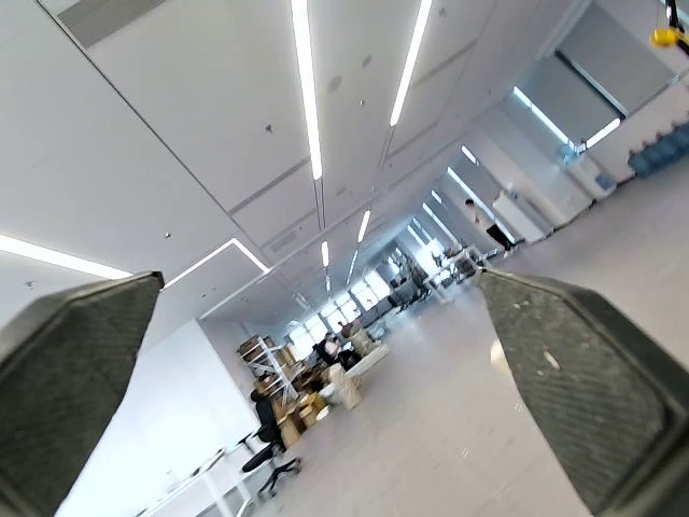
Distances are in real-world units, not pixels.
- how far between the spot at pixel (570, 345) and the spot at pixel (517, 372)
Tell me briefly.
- ~0.7 in
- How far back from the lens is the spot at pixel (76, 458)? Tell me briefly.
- 2.4 in or so.
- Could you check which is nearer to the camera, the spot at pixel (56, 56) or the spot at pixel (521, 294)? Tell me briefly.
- Going with the spot at pixel (521, 294).
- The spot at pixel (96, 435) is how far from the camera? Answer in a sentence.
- That's 2.6 in.
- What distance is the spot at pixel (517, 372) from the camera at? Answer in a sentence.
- It's roughly 3.0 in from the lens.
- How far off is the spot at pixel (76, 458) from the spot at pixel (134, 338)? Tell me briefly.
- Around 1.1 in.
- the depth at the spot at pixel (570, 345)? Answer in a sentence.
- It's about 2.4 in away.
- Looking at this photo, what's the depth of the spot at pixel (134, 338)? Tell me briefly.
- Roughly 3.2 in.
